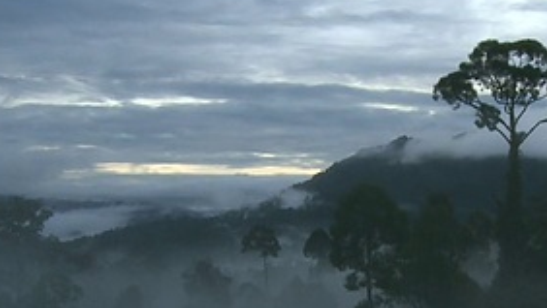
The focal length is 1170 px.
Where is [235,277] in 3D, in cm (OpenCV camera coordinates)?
(-188, 622, 5881)

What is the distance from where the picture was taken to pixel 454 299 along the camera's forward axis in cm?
3471

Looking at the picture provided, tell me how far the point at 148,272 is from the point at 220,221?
8.00m

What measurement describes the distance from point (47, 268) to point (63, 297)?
25.3 ft

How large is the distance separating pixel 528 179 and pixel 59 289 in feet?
66.9

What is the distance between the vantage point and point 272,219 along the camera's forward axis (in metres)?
62.9

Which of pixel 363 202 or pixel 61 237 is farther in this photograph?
pixel 61 237

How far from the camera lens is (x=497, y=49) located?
3149cm

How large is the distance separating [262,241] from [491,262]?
12.2m

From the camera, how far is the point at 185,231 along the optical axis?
69289 mm

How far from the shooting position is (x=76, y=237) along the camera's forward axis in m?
67.7

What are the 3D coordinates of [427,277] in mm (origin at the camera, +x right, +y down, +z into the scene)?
(4515, 3647, 33966)

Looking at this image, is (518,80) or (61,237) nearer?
(518,80)

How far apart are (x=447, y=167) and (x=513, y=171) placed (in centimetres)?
2641

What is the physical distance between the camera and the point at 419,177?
60.7 m

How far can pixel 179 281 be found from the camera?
6206 cm

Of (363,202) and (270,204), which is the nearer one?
(363,202)

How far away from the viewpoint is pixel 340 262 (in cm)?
2957

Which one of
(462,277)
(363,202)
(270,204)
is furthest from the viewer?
(270,204)

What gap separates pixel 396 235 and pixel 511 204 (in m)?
4.75

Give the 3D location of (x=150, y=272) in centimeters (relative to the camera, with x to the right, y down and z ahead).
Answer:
(-660, 640, 6397)

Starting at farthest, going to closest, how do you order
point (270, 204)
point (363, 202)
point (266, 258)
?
1. point (270, 204)
2. point (266, 258)
3. point (363, 202)

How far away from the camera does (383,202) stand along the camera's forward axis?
29398mm
